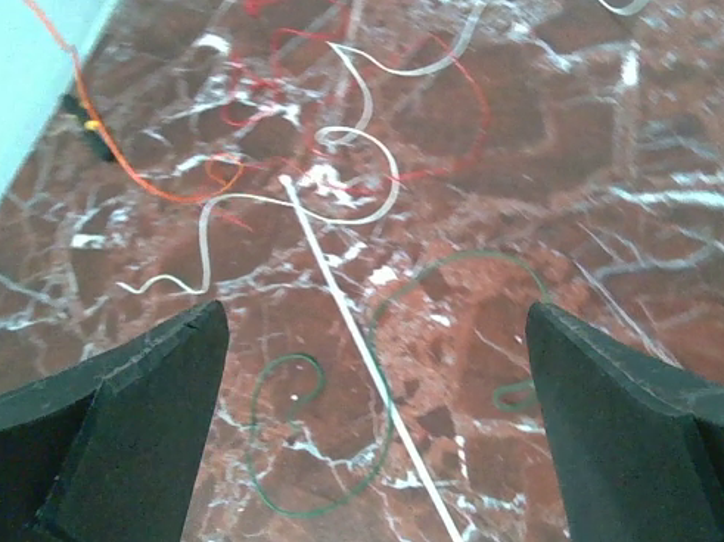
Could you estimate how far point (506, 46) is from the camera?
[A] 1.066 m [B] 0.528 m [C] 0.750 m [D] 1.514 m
B
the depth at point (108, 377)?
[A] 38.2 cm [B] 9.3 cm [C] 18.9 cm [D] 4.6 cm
B
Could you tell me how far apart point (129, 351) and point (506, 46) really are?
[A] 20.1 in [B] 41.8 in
A
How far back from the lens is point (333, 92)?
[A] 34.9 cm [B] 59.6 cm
B
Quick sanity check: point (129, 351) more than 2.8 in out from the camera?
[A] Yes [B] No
A
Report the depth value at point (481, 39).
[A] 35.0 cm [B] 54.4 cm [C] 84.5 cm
B
